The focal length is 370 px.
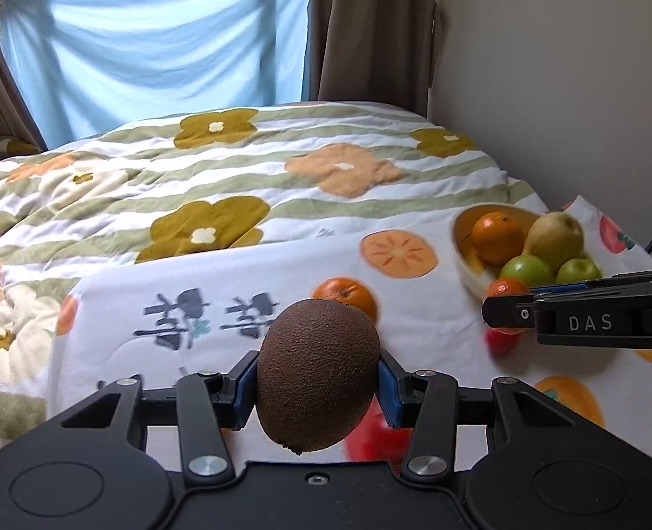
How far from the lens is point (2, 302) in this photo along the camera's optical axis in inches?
21.34

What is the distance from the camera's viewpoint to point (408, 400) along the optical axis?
0.337 ft

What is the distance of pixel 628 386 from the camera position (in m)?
0.266

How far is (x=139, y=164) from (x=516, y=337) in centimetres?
100.7

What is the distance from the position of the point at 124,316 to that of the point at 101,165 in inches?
32.45

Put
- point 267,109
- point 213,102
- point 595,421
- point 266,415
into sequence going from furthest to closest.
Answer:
1. point 213,102
2. point 267,109
3. point 595,421
4. point 266,415

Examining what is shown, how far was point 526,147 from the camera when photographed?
1058 millimetres

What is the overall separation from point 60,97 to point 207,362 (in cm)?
153.7

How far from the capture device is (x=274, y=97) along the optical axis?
4.999ft

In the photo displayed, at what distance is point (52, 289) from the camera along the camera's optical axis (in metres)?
0.578

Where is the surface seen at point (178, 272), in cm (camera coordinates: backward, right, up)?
(-35.7, -14.9, -0.7)

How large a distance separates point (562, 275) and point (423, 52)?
1.363 metres

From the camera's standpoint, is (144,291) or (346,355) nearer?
(346,355)

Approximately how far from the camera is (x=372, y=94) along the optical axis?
1482 millimetres

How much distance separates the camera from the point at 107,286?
1.090 ft

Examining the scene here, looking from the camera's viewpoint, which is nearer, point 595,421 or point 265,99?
point 595,421

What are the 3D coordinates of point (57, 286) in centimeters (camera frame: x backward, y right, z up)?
(-58.4, -52.0, -3.9)

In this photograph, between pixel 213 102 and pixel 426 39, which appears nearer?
pixel 426 39

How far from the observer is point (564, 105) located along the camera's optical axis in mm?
858

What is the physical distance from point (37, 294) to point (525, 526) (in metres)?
0.793

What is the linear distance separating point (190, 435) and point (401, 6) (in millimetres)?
1630

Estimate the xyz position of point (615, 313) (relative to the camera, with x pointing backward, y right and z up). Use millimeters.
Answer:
(-102, 103, -16)

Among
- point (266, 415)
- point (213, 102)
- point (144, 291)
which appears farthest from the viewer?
point (213, 102)
